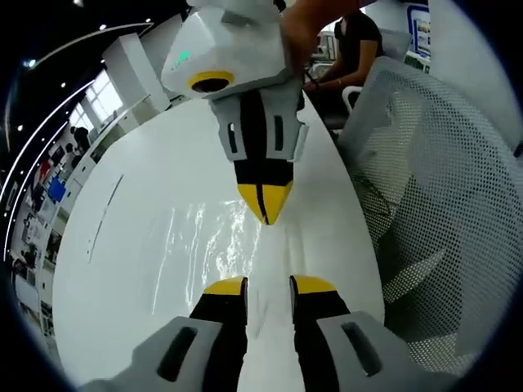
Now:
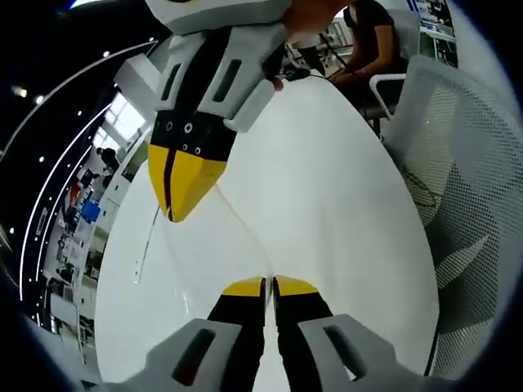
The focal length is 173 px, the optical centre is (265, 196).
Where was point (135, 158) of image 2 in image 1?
[105, 140]
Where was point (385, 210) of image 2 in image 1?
[322, 207]
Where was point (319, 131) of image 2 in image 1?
hidden
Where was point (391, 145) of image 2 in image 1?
[343, 148]
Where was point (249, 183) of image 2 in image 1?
[195, 171]
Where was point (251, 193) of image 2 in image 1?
[195, 181]
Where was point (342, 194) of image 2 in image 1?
hidden
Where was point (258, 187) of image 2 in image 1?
[202, 175]
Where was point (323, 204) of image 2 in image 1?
hidden
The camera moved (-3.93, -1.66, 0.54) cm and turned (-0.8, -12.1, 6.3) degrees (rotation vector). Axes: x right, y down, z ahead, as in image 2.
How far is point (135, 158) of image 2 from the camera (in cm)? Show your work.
In image 1: (105, 140)
Lens distortion: too large to triangulate
Estimated depth ≈ 230.0 cm
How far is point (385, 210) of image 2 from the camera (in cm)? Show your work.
In image 1: (322, 207)
Lens distortion: too large to triangulate
Estimated depth ≈ 18.0 cm
